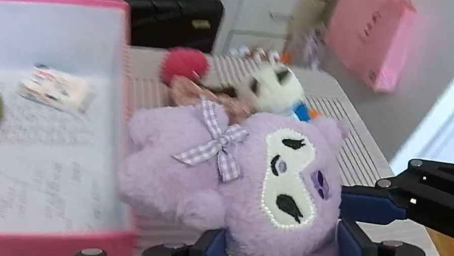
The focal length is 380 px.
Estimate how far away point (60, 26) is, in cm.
36.0
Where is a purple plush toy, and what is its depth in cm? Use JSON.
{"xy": [262, 178], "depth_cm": 14.9}
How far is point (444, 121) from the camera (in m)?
1.013
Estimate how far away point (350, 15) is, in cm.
115.1
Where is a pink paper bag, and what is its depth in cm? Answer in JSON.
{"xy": [371, 23], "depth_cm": 108.4}
